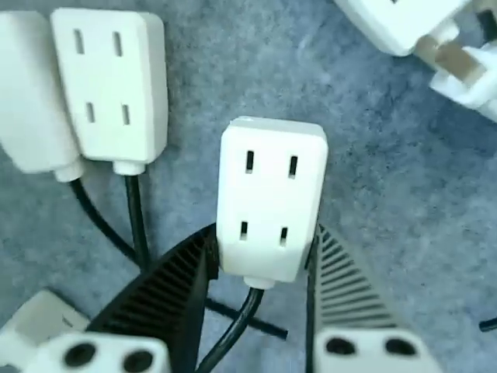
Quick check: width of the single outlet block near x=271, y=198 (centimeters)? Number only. 3.2
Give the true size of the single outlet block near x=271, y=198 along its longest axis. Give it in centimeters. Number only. 6.0
